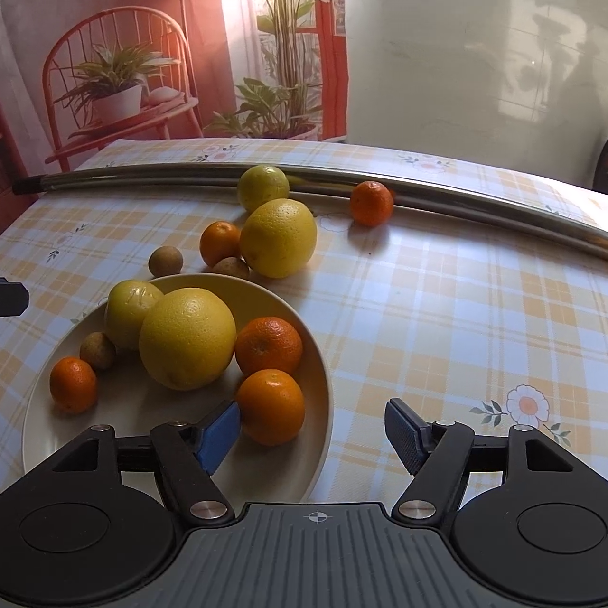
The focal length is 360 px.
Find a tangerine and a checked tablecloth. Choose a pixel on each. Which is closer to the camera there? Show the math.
Tangerine: at (371, 203), depth ≈ 28.4 cm
Checked tablecloth: at (496, 323), depth ≈ 23.0 cm
Comparison: 23.0 < 28.4
Closer to the camera: checked tablecloth
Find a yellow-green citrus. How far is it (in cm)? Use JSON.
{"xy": [133, 314], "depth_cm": 20.0}
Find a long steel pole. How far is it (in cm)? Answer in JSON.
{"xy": [472, 202], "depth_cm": 28.9}
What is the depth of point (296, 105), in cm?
97.4
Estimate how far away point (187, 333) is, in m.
0.175
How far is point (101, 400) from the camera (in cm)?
20.2
